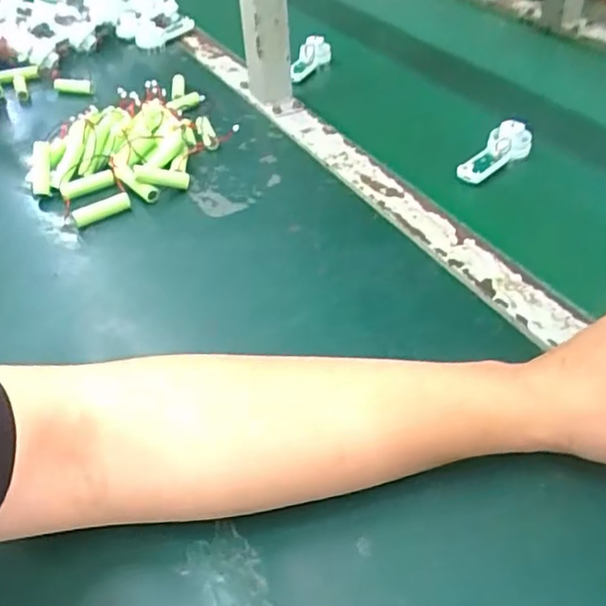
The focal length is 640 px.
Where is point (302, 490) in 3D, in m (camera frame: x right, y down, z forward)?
(0.000, 0.098, 0.332)

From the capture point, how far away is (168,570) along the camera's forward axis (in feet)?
1.057

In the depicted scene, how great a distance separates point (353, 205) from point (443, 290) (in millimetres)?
137

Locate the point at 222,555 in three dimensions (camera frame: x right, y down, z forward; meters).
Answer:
(-0.041, 0.129, 0.326)

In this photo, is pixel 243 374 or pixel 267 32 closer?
pixel 243 374

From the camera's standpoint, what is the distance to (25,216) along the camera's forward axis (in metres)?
0.570

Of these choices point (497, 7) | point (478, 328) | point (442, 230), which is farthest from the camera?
point (497, 7)

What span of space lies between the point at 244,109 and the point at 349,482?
1.599 feet

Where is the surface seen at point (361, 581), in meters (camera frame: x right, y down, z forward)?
(0.028, 0.136, 0.312)

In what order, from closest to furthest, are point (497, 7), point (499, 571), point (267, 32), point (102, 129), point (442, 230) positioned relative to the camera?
point (499, 571) → point (442, 230) → point (102, 129) → point (267, 32) → point (497, 7)

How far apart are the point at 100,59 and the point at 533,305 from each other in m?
0.716

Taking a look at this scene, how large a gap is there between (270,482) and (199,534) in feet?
0.161

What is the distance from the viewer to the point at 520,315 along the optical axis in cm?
44.7

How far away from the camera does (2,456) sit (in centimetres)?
27.6

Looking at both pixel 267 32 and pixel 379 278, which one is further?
pixel 267 32

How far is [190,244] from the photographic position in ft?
1.745

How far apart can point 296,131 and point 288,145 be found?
3.9cm

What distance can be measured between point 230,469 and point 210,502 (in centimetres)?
2.2

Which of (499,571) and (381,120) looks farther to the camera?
(381,120)

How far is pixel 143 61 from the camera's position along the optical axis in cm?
90.9

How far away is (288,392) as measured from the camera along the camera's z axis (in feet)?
1.100

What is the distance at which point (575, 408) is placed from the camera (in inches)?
12.58

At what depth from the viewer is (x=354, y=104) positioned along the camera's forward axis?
2.623ft
